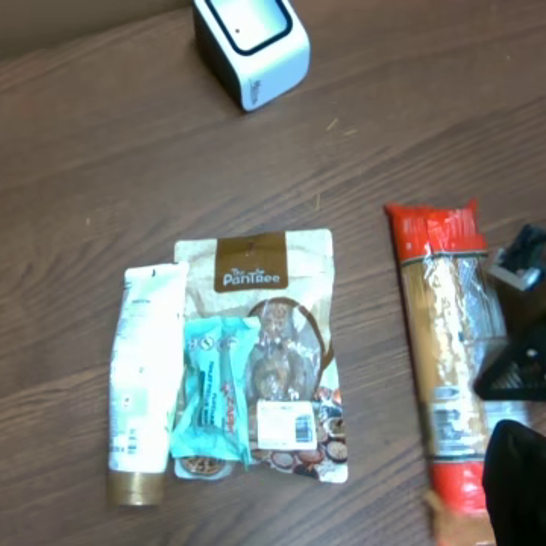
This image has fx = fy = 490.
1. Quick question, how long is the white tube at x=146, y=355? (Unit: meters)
0.212 m
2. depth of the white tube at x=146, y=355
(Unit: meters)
0.446 m
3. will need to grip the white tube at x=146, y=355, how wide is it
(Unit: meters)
0.063 m
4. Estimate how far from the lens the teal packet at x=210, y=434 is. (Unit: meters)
0.421 m
